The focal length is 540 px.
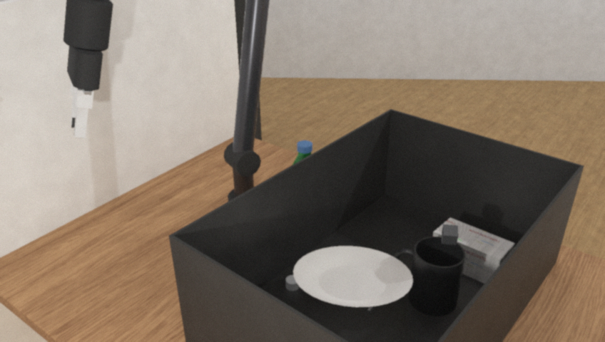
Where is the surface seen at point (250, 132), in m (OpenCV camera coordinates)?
(-0.109, -0.082, 1.142)

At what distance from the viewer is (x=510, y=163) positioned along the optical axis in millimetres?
1043

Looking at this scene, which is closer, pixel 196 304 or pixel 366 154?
pixel 196 304

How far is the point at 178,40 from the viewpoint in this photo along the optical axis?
1.297 m

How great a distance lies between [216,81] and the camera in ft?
4.736

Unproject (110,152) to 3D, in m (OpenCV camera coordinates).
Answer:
(-0.438, -0.043, 1.234)

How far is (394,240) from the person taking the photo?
1129 mm

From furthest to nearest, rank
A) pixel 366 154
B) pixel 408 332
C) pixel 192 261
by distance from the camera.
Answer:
pixel 366 154, pixel 408 332, pixel 192 261

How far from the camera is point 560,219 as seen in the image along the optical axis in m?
0.945

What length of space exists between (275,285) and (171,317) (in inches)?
7.68

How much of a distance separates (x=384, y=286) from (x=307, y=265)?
0.137 meters

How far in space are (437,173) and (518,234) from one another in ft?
0.663

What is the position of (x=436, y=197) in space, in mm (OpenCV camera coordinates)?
(294, 57, 1189)

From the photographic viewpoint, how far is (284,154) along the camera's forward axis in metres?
1.468

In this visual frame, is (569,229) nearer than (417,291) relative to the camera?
No

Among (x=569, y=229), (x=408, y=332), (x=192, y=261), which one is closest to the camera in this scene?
(x=192, y=261)

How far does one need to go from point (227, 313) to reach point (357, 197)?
0.502 meters

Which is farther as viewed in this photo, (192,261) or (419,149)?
(419,149)

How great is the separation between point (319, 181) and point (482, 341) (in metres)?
0.418

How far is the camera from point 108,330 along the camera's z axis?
36.28 inches

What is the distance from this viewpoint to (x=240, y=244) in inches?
36.13

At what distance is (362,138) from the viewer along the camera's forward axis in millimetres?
1118

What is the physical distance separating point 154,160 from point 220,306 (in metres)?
0.670
